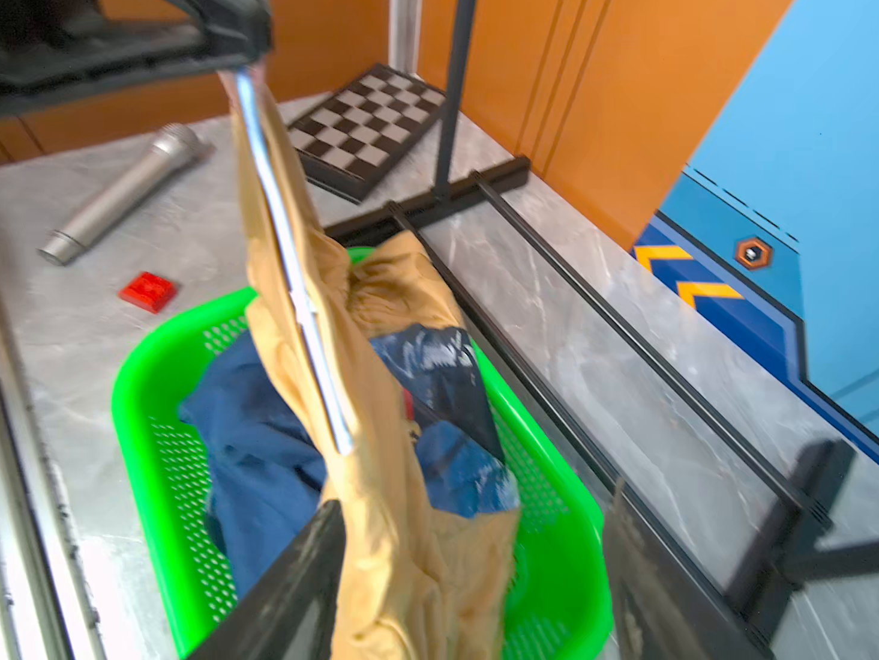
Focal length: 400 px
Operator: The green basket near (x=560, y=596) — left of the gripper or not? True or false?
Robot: False
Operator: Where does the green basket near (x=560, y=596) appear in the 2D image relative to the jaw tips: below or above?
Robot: Below
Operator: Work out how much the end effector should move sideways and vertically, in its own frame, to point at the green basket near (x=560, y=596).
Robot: Right: 6.6 centimeters / down: 25.1 centimeters
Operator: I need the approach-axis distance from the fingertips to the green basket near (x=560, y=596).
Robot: Roughly 12.1 centimeters
